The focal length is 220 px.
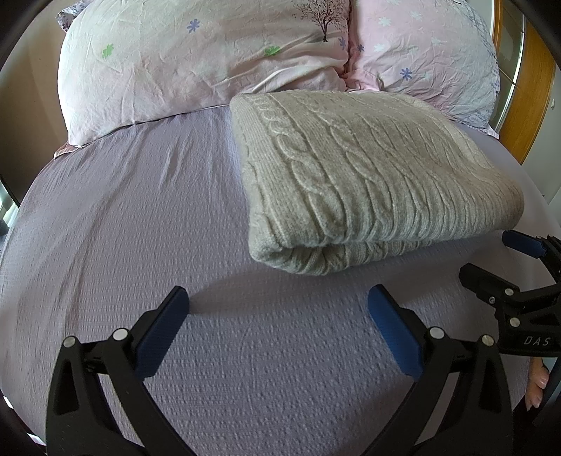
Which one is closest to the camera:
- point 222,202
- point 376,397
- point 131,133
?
point 376,397

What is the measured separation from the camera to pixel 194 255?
13.2cm

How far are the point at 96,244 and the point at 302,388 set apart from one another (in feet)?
0.59

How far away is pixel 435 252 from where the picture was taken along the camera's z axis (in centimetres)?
13.7

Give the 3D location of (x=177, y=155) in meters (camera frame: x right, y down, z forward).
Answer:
(-0.102, -0.074, 0.192)

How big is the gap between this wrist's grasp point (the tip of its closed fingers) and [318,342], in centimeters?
4.4

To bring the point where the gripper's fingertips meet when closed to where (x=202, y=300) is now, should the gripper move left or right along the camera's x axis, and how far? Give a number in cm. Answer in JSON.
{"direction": "left", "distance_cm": 4.4}

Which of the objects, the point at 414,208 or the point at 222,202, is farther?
the point at 222,202

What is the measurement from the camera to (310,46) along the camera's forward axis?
0.797ft

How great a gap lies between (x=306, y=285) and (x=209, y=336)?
6.4cm

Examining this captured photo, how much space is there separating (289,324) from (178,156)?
0.18 metres

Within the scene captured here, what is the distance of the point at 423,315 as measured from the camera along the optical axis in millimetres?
109

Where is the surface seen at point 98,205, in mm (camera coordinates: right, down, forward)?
(-172, -22, 151)

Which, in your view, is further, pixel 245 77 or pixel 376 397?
pixel 245 77

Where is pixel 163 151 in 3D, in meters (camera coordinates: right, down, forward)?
(-0.124, -0.083, 0.199)

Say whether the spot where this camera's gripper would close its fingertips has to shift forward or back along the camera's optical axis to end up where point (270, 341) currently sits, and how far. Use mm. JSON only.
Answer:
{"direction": "back", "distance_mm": 27}

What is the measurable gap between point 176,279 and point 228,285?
0.112 ft

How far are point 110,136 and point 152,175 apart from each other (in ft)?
0.58

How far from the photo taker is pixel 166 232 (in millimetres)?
141

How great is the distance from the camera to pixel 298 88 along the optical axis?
27.6cm

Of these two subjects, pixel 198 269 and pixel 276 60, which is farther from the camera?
pixel 276 60

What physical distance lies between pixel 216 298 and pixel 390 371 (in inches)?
4.38

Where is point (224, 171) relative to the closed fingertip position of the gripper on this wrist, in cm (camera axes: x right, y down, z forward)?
(-4.6, -8.3, 4.7)

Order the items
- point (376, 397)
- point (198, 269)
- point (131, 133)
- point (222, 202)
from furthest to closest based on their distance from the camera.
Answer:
point (131, 133) → point (222, 202) → point (198, 269) → point (376, 397)

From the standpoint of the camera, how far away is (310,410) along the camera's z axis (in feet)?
0.26

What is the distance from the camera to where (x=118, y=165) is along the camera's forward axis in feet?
0.61

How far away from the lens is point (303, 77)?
263mm
